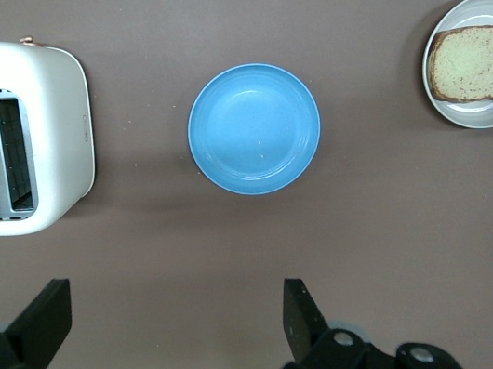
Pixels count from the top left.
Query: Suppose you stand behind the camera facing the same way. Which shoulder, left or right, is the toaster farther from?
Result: Right.
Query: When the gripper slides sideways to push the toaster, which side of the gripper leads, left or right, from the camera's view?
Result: Left.
